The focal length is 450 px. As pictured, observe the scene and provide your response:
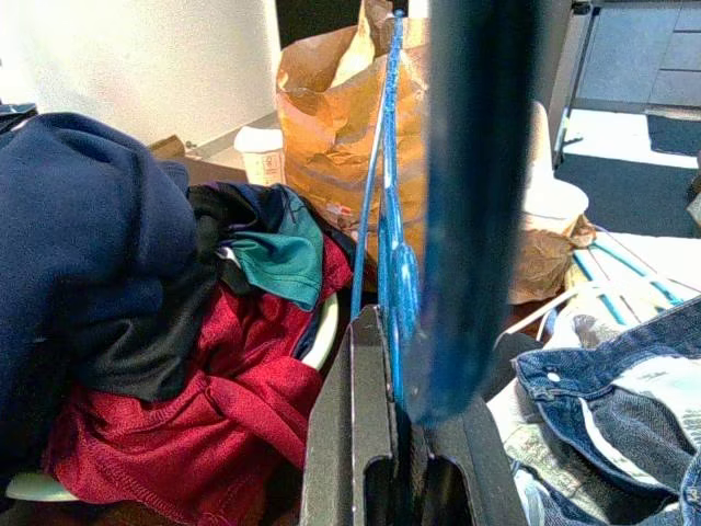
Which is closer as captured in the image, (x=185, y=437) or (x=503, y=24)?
(x=503, y=24)

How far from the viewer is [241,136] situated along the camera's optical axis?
0.66 m

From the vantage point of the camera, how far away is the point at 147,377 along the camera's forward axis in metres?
0.28

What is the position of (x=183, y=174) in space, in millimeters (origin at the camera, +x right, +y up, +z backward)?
(-138, 68, -361)

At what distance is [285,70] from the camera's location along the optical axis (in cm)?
43.8

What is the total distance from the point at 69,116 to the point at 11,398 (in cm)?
17.6

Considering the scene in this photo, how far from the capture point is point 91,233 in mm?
246

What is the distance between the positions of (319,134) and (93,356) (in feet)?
0.83

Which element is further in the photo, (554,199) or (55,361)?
(554,199)

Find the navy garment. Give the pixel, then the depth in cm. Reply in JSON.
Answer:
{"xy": [77, 252], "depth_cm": 24.0}

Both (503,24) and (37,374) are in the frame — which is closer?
(503,24)

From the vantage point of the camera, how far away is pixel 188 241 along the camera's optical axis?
0.31 meters

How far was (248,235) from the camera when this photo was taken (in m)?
0.39

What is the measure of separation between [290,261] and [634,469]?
28.1 cm

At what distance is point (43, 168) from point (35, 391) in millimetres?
132

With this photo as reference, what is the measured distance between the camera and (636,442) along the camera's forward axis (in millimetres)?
259

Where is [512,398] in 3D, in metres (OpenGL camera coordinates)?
(0.123, -0.108, -0.339)

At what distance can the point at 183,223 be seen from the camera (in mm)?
304
